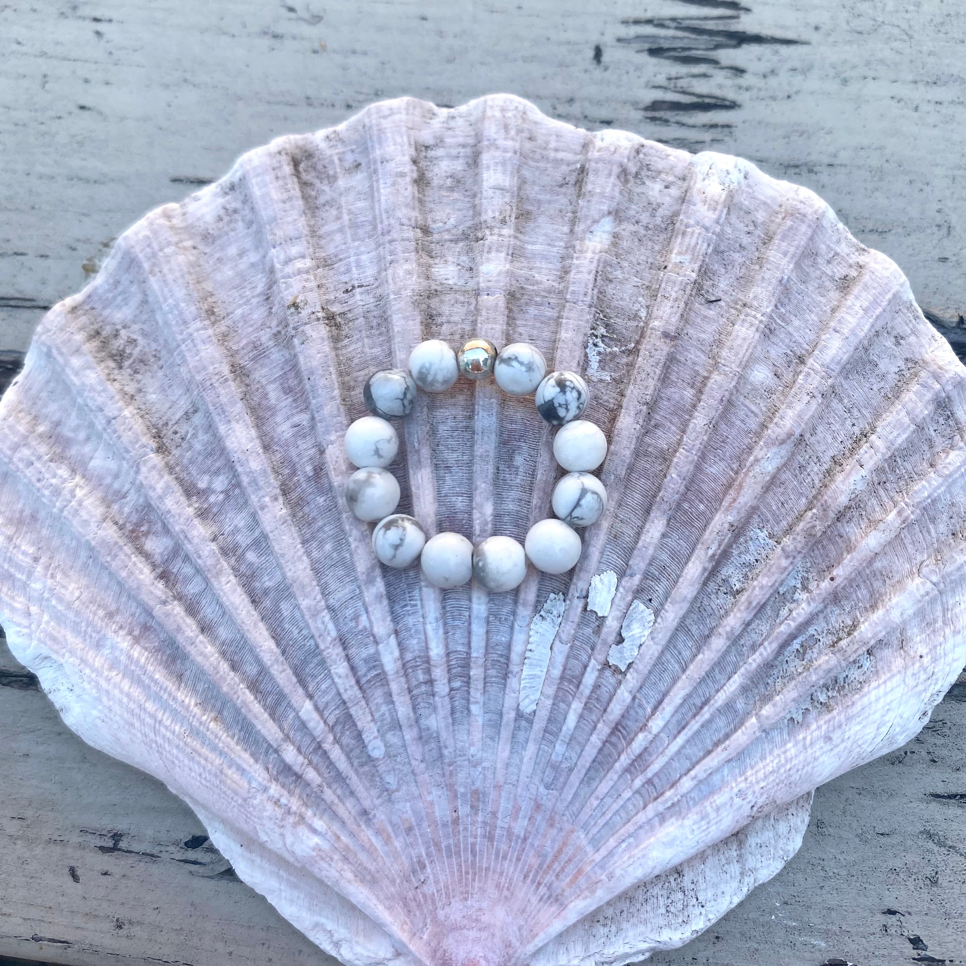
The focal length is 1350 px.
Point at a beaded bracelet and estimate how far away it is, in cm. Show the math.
Pixel: (455, 547)
Edge pixels: (345, 437), (606, 493)
Apparent size = √((606 - 345)² + (493 - 437)²) = 267 px
Physical size ≈ 3.1 cm
Depth = focal length · physical size / apparent size = 1350 · 3.1 / 267 = 15.7 cm
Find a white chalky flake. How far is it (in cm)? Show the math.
Pixel: (539, 652)
Edge pixels: (524, 713), (554, 594)
Apparent size = √((554 - 524)² + (713 - 594)²) = 123 px
Physical size ≈ 1.5 cm
Depth = focal length · physical size / apparent size = 1350 · 1.5 / 123 = 16.5 cm
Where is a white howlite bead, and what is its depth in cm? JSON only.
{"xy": [499, 563], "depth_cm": 15.6}
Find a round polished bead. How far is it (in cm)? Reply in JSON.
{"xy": [447, 560], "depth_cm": 15.6}
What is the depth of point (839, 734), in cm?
16.2
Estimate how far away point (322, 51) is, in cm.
19.6
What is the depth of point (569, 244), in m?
0.16
